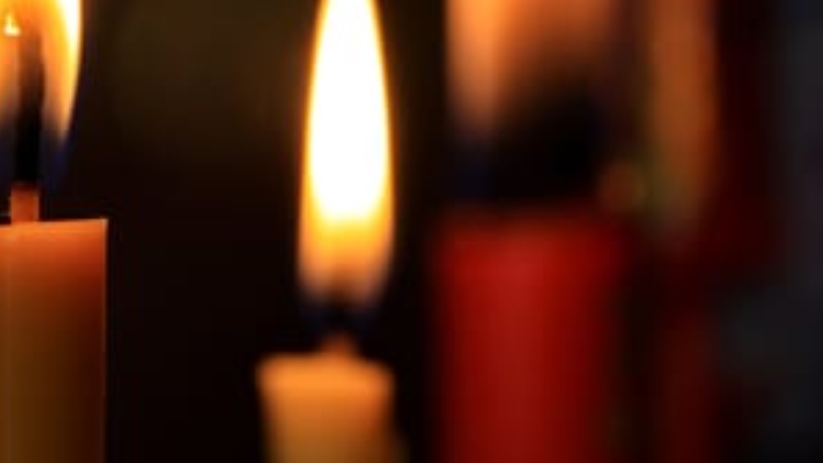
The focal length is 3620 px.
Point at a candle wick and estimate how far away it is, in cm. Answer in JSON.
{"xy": [26, 120], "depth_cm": 30.6}
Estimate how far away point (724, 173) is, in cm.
36.0
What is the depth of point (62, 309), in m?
0.304
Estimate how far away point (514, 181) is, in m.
0.330
